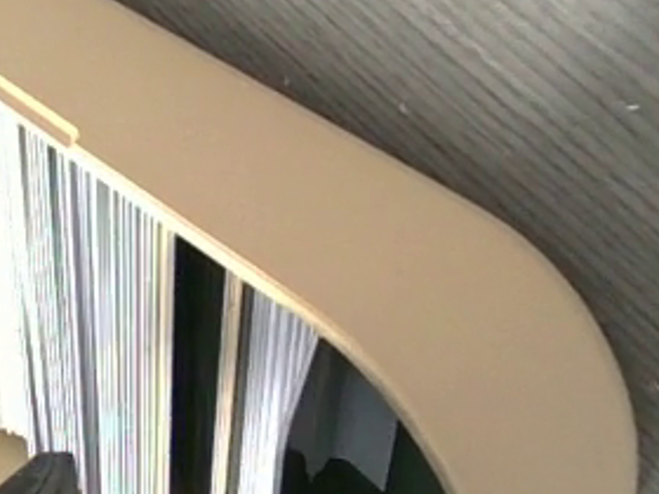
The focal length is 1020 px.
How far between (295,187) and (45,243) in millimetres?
58

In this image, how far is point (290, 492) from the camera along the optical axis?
5.81 inches

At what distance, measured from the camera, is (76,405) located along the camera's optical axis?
0.611 feet

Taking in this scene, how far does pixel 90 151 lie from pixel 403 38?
48 mm

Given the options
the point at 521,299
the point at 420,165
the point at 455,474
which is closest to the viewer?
the point at 455,474

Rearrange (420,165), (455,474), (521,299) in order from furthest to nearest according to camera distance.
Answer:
(420,165) → (521,299) → (455,474)

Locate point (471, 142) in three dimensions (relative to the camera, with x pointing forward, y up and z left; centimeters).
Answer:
(15.0, 1.4, -2.0)

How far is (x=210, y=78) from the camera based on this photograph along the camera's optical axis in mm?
160

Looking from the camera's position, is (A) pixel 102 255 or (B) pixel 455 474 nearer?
(B) pixel 455 474

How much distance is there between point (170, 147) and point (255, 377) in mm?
37

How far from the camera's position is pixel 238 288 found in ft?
0.499

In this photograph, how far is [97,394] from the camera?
0.179m

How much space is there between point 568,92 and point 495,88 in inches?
0.42

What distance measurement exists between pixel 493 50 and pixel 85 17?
7.0cm

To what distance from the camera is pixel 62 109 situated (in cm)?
14.5

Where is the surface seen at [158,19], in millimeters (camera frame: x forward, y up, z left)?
(186, 41, 31)

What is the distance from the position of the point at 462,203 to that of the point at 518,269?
1.3cm

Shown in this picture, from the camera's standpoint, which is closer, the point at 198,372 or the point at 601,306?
the point at 601,306

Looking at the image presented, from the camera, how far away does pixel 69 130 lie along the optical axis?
14.2cm

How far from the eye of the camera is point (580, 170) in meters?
0.140

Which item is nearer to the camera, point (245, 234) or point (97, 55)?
point (245, 234)

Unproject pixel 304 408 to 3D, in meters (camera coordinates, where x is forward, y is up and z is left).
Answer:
(0.145, -0.023, 0.004)

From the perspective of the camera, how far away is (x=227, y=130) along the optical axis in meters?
0.147
